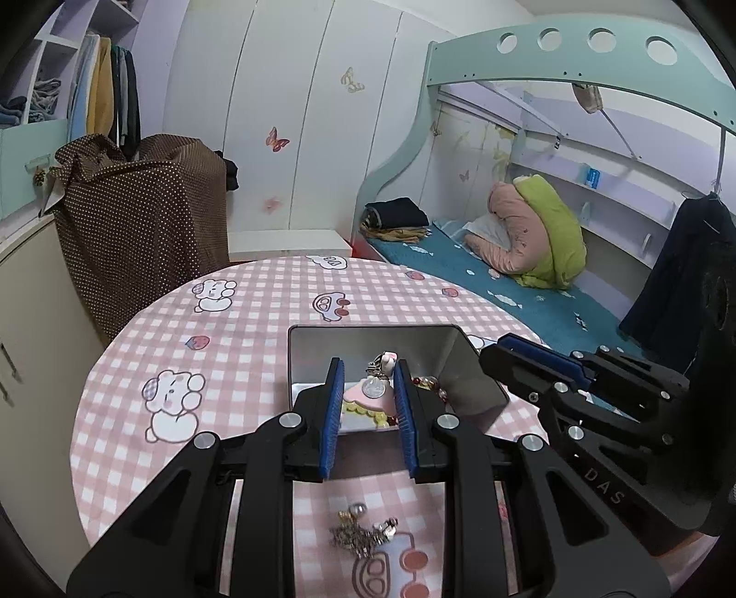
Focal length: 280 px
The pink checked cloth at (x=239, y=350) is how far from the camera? 25.8 cm.
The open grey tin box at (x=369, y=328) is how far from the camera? 21.8 cm.
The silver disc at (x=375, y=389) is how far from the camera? 11.7 cm.
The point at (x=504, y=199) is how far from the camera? 137.4 cm.
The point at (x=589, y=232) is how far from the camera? 129.7 cm.
